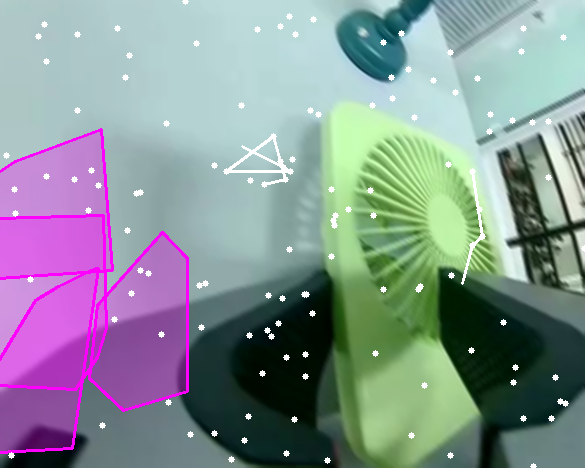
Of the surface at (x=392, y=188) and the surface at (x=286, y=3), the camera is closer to the surface at (x=392, y=188).
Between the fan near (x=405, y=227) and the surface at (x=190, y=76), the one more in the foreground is the fan near (x=405, y=227).
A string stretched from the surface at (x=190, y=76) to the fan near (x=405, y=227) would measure 13.4 cm.
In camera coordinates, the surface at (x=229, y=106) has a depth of 13.4 cm.
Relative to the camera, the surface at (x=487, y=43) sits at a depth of 60.3 cm.
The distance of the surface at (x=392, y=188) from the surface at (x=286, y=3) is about 17.5 cm.
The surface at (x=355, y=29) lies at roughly 16.2 cm from the camera.
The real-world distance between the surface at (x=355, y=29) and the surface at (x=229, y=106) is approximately 12.6 cm.
